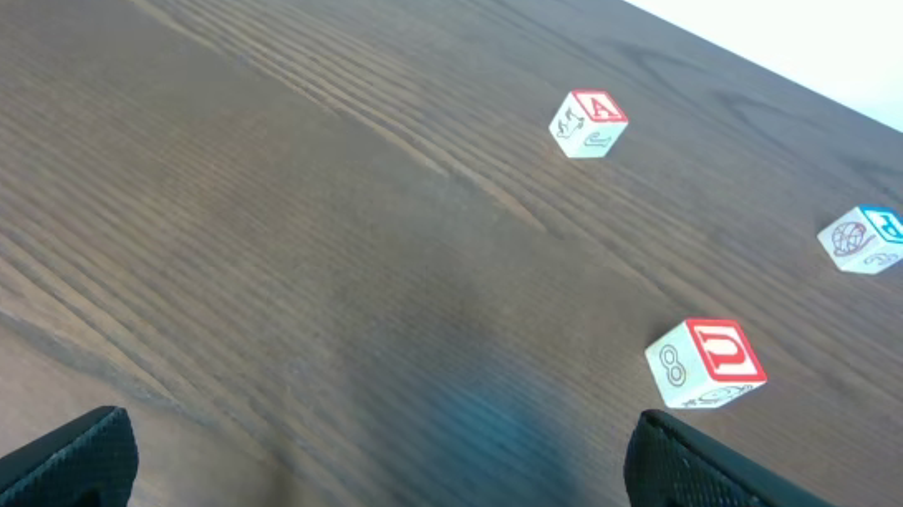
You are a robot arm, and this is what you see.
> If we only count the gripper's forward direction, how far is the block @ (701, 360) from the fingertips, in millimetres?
It's 115 mm.
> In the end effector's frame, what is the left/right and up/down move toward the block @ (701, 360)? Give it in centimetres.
Shift 14 cm to the right and 7 cm down.
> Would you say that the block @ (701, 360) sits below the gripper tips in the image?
No.
